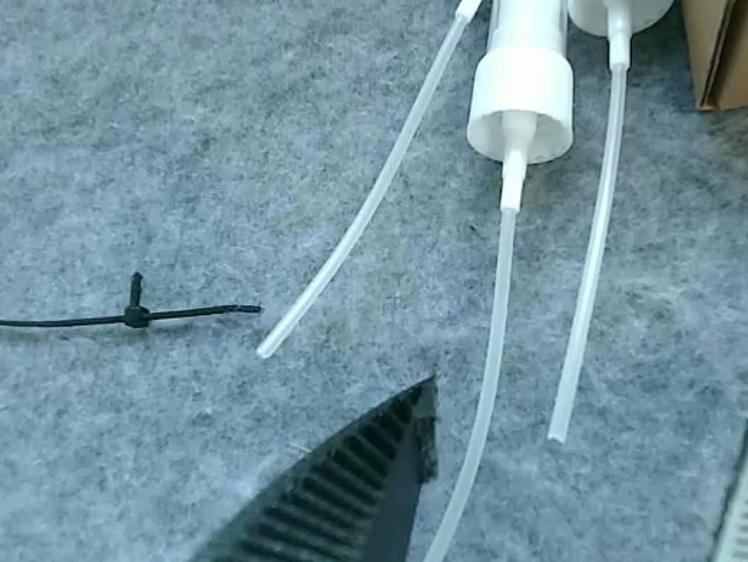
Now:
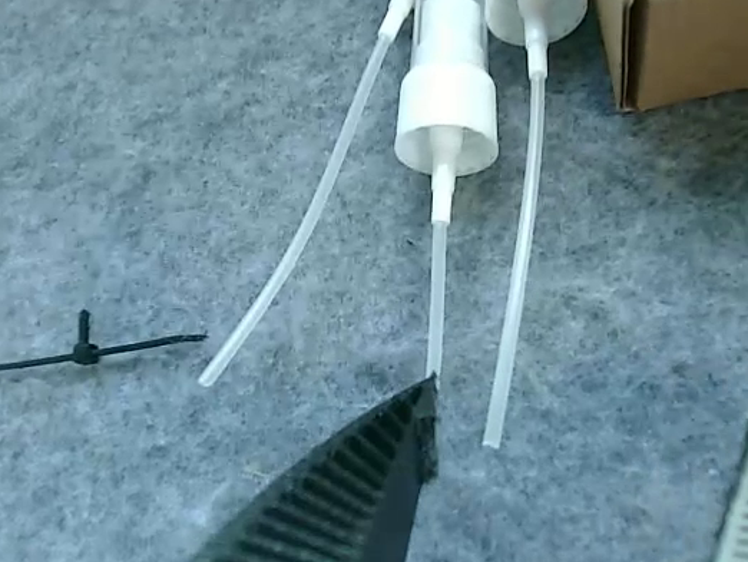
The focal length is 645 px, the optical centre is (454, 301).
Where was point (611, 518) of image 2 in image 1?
[664, 521]
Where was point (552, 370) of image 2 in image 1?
[611, 368]
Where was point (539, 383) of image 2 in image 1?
[598, 380]
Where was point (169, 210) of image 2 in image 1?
[228, 178]
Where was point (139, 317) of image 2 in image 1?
[192, 284]
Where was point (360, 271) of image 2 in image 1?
[419, 254]
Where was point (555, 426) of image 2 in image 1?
[611, 424]
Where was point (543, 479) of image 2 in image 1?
[596, 477]
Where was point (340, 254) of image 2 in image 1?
[400, 235]
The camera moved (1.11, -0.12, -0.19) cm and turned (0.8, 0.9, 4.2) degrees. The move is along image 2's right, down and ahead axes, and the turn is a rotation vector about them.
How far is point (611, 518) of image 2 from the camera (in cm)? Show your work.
In image 1: (664, 521)
Lens distortion: small
With the camera's turn undone = (664, 521) rotated by (-0.8, -0.9, -4.2) degrees = (670, 514)
Shift in x = 670 - 611 = 59 px
Pixels from centre = 670 - 454 = 216 px
Depth = (focal length * move right - pixels from centre * move ahead) / shift = (645 * 1.11 - 216 * (-0.19)) / 59 = (715.95 - (-41.04)) / 59 = 756.99 / 59 = 12.8 cm
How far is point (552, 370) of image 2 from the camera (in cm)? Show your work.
In image 1: (611, 368)
Lens distortion: small
With the camera's turn undone = (611, 368) rotated by (-0.8, -0.9, -4.2) degrees = (605, 366)
Shift in x = 605 - 552 = 53 px
Pixels from centre = 605 - 454 = 151 px
Depth = (focal length * move right - pixels from centre * move ahead) / shift = (645 * 1.11 - 151 * (-0.19)) / 53 = (715.95 - (-28.69)) / 53 = 744.64 / 53 = 14.0 cm
